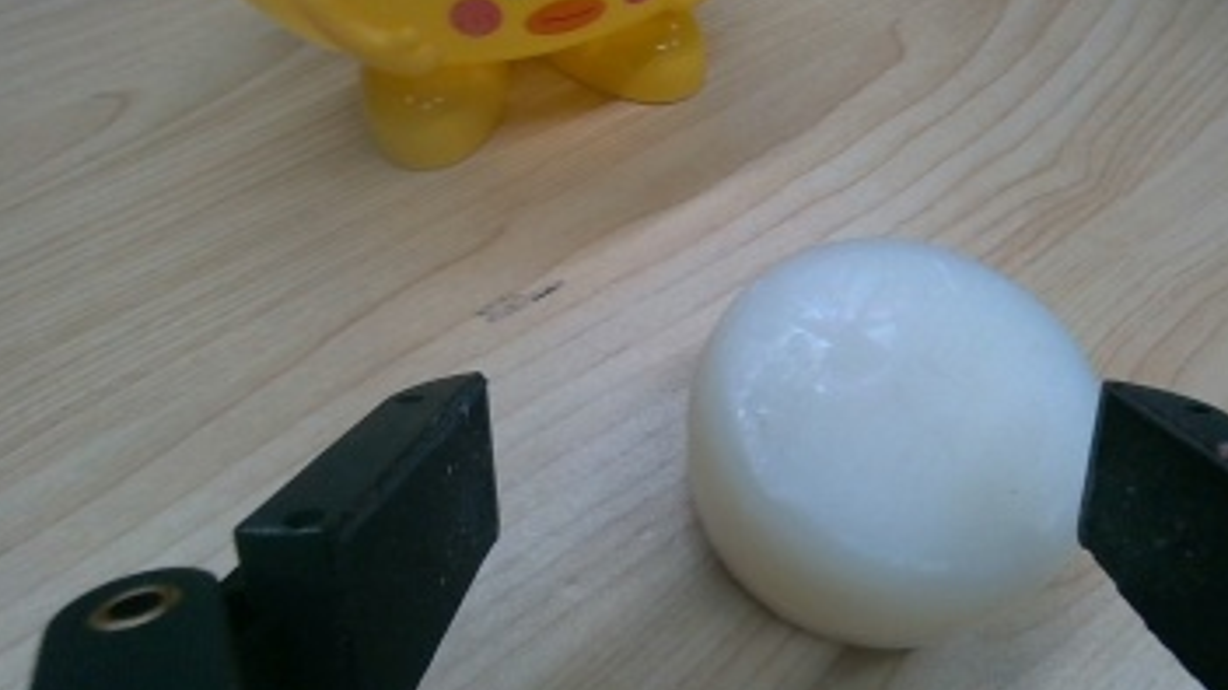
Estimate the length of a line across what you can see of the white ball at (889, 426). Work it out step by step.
Physical size ≈ 6.6 cm
Opposite edges: (858, 644), (917, 242)
Size in the image = sqrt((917 - 858)^2 + (644 - 242)^2) = 406 px
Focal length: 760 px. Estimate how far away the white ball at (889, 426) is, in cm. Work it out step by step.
Depth = focal length * physical size / size in the image = 760 * 6.6 / 406 = 12.4 cm
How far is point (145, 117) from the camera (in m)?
0.183
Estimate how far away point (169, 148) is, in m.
0.178
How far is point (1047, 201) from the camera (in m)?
0.190
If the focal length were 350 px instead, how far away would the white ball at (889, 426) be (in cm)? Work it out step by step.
Depth = focal length * physical size / size in the image = 350 * 6.6 / 406 = 5.7 cm
